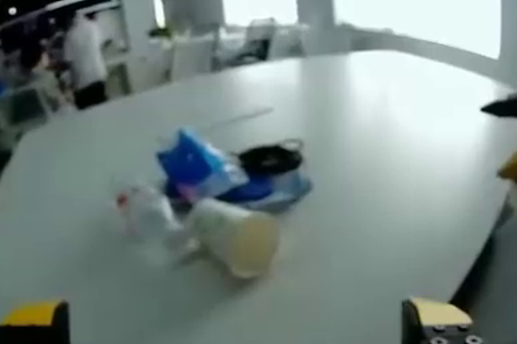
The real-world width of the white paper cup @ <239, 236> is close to 5.4 centimetres.
